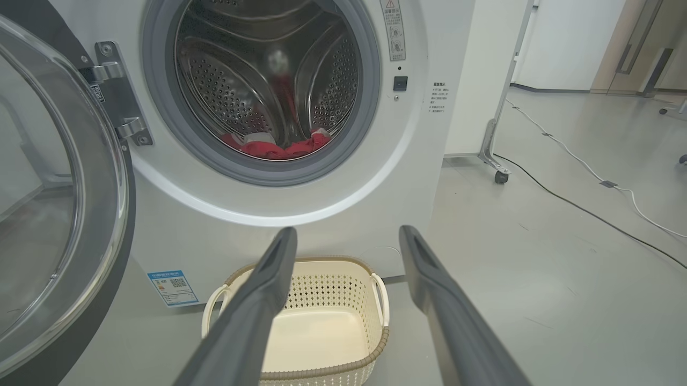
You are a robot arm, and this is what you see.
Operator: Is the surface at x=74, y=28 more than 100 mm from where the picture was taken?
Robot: Yep
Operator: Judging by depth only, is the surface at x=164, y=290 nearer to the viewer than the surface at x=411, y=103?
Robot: Nope
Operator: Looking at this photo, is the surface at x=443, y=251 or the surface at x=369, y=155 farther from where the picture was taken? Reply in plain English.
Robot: Of the surface at x=443, y=251 and the surface at x=369, y=155, the one with the larger depth is the surface at x=443, y=251.
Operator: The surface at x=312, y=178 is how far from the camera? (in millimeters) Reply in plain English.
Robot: The estimated depth of the surface at x=312, y=178 from the camera is 475 mm.
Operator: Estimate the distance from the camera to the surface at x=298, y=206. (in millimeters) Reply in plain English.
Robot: The z-distance from the camera to the surface at x=298, y=206 is 495 mm.
